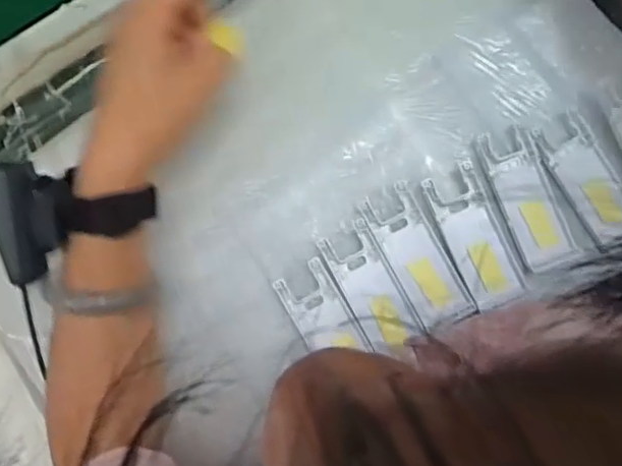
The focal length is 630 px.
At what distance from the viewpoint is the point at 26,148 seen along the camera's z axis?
46.7 centimetres

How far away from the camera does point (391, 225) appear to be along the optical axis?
456 millimetres

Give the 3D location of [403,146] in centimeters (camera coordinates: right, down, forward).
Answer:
(6.7, -6.3, 45.5)

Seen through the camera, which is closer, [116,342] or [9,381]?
[116,342]

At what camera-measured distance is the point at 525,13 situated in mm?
467

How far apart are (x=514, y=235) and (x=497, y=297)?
0.155ft

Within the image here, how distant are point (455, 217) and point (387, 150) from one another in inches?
2.72

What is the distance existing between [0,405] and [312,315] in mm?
230

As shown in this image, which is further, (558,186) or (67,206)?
(558,186)

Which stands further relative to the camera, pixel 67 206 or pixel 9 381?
pixel 9 381

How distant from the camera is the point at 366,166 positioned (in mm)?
458

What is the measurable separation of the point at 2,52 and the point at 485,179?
0.38 metres

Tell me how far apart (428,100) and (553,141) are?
3.78 inches

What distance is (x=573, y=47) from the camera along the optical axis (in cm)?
46.1

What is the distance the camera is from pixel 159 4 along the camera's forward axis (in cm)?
36.4

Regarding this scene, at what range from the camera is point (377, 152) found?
1.498 feet

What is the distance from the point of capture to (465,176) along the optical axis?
45.4cm

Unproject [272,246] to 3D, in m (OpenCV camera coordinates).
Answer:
(-0.029, 0.010, 0.466)

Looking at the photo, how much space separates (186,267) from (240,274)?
41 mm

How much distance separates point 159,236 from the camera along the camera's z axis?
0.47 m

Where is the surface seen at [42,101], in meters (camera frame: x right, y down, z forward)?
(-0.202, -0.099, 0.472)
